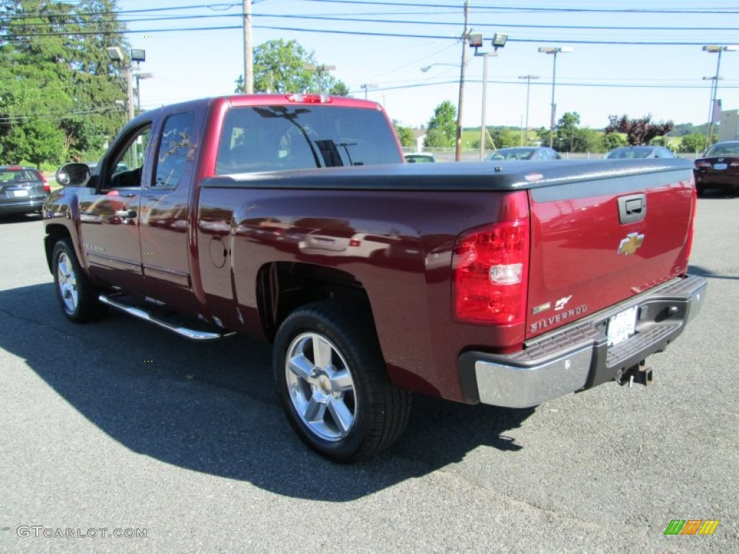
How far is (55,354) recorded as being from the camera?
16.5 ft

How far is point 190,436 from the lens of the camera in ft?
11.5

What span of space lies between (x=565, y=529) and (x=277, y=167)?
2924mm

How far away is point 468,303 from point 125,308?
3.33 m

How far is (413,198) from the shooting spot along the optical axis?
8.20 feet

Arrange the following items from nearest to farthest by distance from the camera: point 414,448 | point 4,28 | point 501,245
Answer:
point 501,245 → point 414,448 → point 4,28

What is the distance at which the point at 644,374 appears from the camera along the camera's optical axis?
313cm

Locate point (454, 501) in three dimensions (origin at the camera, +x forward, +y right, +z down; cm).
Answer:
(279, 40, 106)

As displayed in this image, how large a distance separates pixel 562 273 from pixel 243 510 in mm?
1824

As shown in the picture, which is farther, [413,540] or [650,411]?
[650,411]

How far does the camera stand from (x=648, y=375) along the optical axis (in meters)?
3.15

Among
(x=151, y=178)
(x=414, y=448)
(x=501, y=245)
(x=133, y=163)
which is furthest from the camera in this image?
(x=133, y=163)

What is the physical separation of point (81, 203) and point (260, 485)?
3.42 meters

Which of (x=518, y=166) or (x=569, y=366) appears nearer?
(x=569, y=366)

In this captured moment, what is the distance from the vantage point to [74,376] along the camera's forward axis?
4.49 meters

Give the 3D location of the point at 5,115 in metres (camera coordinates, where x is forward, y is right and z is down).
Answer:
(42.91, -26.43, -11.71)

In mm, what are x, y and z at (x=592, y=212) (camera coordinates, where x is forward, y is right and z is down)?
(2635, 996, -288)

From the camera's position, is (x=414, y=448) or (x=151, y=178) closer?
(x=414, y=448)

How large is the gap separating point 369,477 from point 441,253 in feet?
4.36

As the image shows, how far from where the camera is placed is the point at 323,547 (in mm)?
2504

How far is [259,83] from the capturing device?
55.7 meters

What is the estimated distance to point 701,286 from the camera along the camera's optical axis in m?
3.44

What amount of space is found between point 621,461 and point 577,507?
54 centimetres
